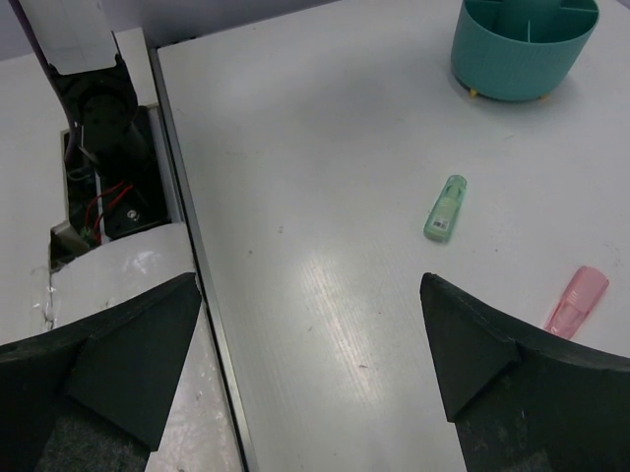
The range from the camera to the round teal organizer is 0.41 m.
The actual distance between the pink pen near (587, 285) and the green pen near (438, 228) is close to 0.14 m.
The green pen near (438, 228) lies at roughly 0.39 m from the camera.
